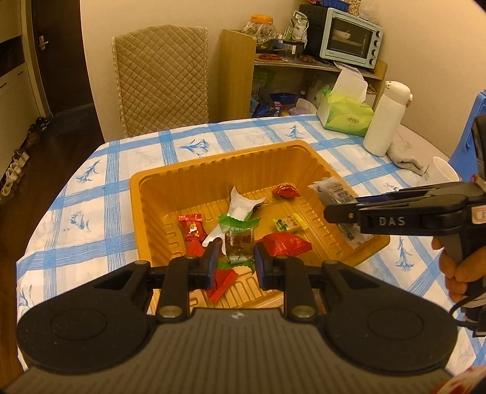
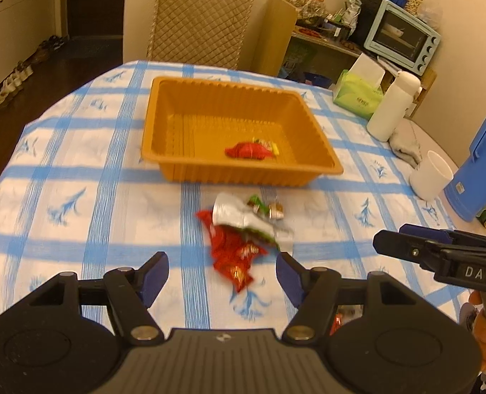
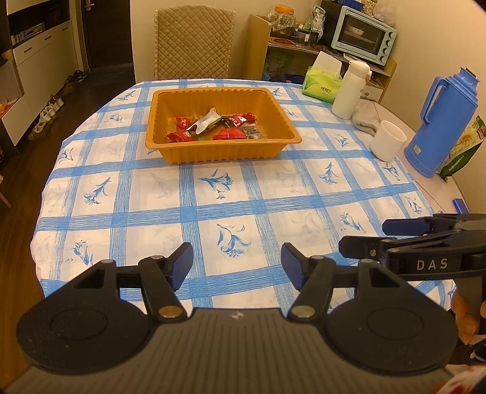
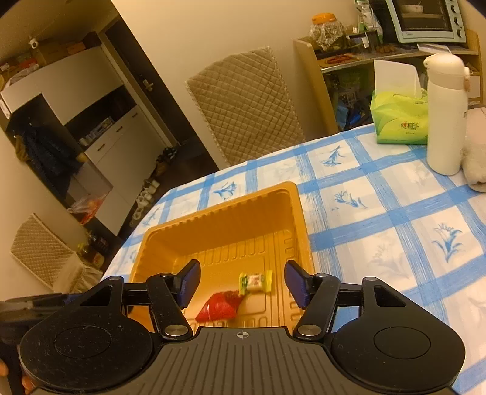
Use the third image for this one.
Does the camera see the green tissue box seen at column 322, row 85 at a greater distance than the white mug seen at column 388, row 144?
yep
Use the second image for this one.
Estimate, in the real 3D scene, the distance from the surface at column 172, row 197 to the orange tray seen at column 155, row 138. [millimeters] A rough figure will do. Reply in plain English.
Roughly 81 mm in a straight line.
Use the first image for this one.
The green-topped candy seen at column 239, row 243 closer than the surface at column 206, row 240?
yep
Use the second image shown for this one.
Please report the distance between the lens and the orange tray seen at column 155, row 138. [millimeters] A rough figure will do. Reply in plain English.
It's about 327 mm away.
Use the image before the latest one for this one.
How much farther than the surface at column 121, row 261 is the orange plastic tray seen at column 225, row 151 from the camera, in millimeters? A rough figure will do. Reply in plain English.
Something like 119 mm.
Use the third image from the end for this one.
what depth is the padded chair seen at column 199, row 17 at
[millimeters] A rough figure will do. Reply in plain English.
It's roughly 971 mm from the lens.
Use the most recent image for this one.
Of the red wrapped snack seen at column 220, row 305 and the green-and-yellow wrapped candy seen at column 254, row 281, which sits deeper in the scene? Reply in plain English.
My answer is the green-and-yellow wrapped candy.
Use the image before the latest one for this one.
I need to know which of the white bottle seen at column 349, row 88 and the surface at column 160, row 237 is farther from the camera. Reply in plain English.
Farther: the white bottle seen at column 349, row 88
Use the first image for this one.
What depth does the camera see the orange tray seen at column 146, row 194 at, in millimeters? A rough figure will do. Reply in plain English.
The depth is 276 mm.
